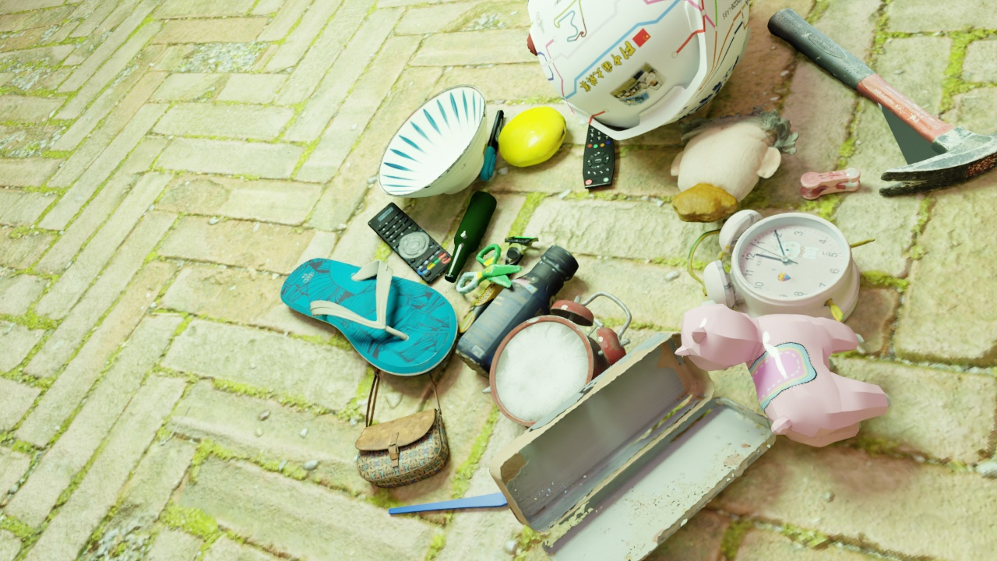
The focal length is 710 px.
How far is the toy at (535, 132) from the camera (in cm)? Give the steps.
Edges: (498, 136), (565, 136)
Real size across the view ~ 8.6 cm
Apparent size = 565 - 498 = 67 px
Depth = focal length * real size / apparent size = 710 * 8.6 / 67 = 91.1 cm
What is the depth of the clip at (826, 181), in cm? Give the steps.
Edges: (801, 186), (859, 180)
Real size across the view ~ 6.1 cm
Apparent size = sqrt((859 - 801)**2 + (186 - 180)**2) = 58 px
Depth = focal length * real size / apparent size = 710 * 6.1 / 58 = 74.7 cm
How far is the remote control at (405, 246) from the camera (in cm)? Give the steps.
Edges: (379, 211), (443, 273)
Real size across the view ~ 11.2 cm
Apparent size = sqrt((443 - 379)**2 + (273 - 211)**2) = 89 px
Depth = focal length * real size / apparent size = 710 * 11.2 / 89 = 89.3 cm
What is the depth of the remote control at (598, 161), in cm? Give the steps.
Edges: (593, 127), (590, 189)
Real size across the view ~ 7.7 cm
Apparent size = sqrt((593 - 590)**2 + (189 - 127)**2) = 62 px
Depth = focal length * real size / apparent size = 710 * 7.7 / 62 = 88.2 cm
